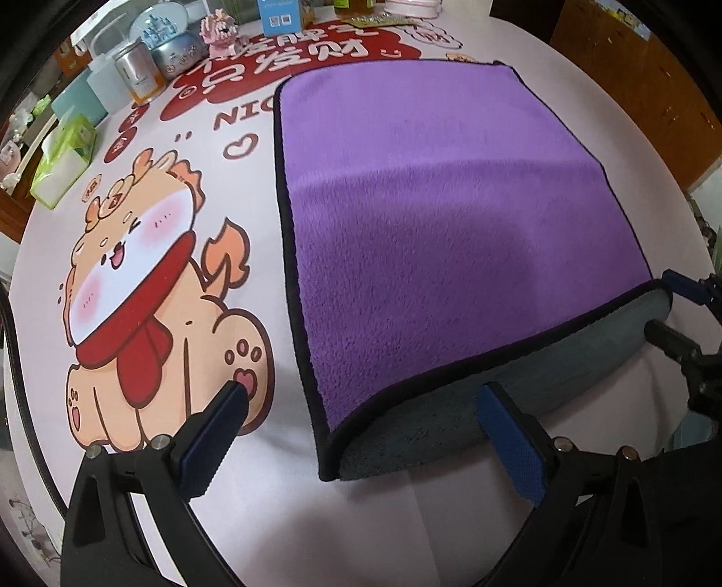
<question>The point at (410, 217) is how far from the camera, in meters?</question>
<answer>Approx. 0.150 meters</answer>
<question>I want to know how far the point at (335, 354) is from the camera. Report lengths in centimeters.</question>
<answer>Approx. 13.0 centimeters</answer>
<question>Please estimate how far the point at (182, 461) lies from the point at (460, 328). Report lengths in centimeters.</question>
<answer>Approx. 13.0 centimeters</answer>
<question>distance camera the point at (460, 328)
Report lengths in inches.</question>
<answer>Approx. 5.2 inches</answer>
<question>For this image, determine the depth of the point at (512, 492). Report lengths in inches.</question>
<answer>Approx. 4.4 inches</answer>
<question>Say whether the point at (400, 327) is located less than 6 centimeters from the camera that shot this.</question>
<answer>No</answer>
